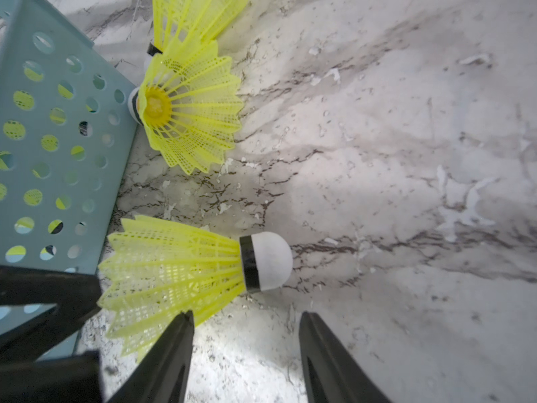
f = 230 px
[INFO] left/right shift for the light blue storage box at (31, 150): left by 0.109 m
[INFO] left/right shift for the neon yellow shuttlecock at (175, 268): left by 0.029 m
[INFO] axial distance tip to the light blue storage box at (31, 150): 0.051 m
[INFO] camera depth of the neon yellow shuttlecock at (175, 268): 0.099 m
